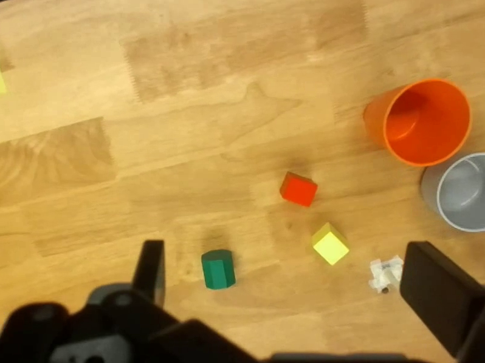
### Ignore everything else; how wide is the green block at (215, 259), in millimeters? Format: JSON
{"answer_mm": 36}

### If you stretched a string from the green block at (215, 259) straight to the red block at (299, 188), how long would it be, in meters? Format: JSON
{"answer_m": 0.128}

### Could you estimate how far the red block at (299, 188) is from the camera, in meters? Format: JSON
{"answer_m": 0.505}

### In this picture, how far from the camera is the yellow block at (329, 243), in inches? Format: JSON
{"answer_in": 20.7}

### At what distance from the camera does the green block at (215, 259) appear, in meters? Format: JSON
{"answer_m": 0.530}

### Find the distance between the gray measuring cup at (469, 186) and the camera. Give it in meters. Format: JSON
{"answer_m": 0.528}

